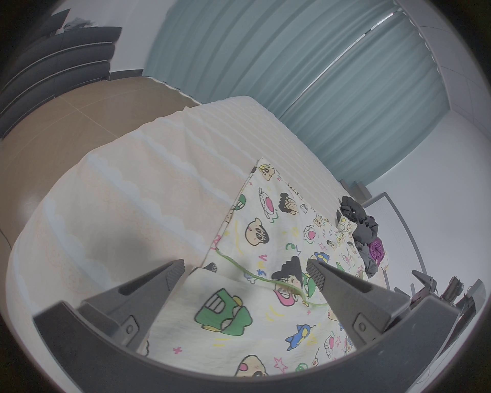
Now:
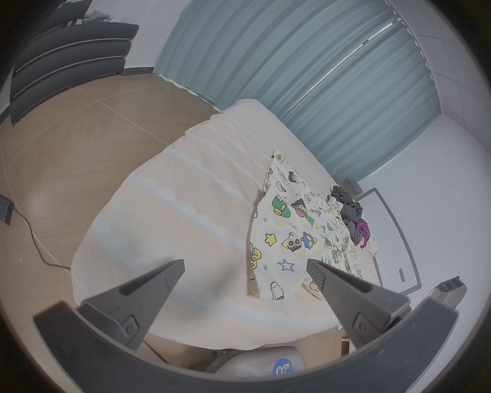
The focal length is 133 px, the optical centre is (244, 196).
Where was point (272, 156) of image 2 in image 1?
[253, 169]
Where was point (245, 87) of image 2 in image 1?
[238, 85]
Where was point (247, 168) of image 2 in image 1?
[174, 209]
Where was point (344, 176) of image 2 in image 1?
[351, 179]
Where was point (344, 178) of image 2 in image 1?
[351, 182]
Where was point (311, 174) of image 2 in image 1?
[316, 184]
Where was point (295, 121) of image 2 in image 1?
[296, 120]
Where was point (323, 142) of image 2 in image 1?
[328, 142]
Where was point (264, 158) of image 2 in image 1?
[233, 175]
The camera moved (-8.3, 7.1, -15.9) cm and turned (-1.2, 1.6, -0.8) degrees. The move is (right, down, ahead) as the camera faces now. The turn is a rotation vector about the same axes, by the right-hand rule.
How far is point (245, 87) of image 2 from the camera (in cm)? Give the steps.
Same point in image 1: (238, 85)
Lens distortion: too large to triangulate
Depth by eye: about 121.8 cm
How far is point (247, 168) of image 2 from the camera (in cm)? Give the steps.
Same point in image 1: (174, 209)
Lens distortion: too large to triangulate
Depth by eye: about 28.9 cm
